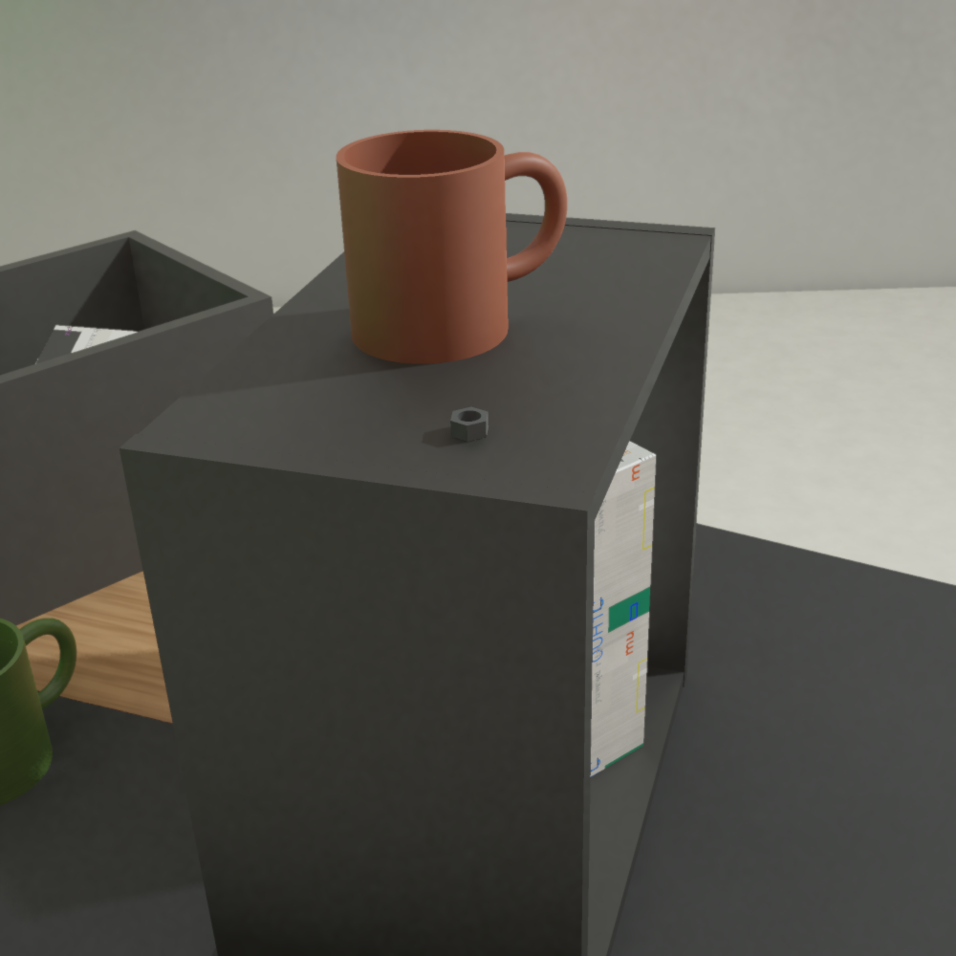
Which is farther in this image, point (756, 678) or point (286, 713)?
point (756, 678)

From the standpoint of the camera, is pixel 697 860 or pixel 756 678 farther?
pixel 756 678

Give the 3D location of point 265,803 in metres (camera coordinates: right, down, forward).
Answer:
(-0.089, 0.136, 0.536)

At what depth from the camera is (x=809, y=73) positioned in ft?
11.286

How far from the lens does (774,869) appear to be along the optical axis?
65.6 centimetres

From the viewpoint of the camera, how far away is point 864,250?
145.27 inches

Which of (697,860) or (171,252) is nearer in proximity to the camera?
(697,860)

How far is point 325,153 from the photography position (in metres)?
3.544

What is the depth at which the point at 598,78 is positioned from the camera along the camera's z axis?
3.446 m

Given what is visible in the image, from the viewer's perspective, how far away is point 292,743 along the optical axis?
0.513m

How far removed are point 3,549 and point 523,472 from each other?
1.668ft

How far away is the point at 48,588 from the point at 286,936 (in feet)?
1.234

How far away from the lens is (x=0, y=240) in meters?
3.667

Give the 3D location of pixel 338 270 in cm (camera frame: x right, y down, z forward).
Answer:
(-6.6, -9.9, 61.5)

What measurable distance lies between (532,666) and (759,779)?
30.7 centimetres

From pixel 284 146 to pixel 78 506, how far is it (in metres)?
2.847

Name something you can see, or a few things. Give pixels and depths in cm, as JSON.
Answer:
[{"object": "nut", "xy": [469, 423], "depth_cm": 45.9}]

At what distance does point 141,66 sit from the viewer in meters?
3.426
